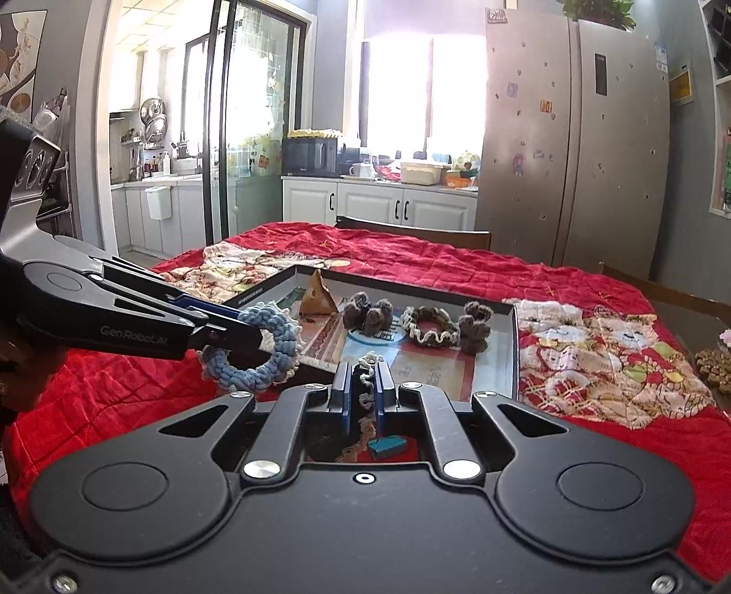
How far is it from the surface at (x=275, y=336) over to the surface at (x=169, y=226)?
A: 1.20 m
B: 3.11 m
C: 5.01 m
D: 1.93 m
B
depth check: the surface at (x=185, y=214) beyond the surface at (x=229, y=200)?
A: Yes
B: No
A
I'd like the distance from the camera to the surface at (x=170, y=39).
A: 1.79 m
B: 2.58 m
B
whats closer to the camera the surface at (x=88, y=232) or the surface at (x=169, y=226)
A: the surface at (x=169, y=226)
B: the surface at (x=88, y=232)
B
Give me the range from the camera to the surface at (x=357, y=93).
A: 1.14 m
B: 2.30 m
B
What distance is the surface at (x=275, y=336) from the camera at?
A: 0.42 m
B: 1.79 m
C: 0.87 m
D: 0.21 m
D
